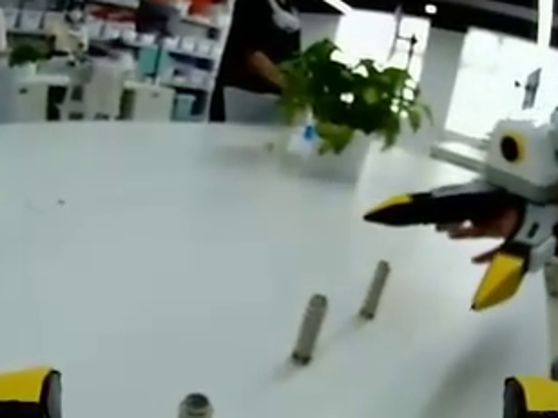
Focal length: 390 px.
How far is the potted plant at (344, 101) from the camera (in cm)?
92.2
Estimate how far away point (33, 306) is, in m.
0.25
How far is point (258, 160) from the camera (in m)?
0.94
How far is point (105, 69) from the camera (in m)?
2.44
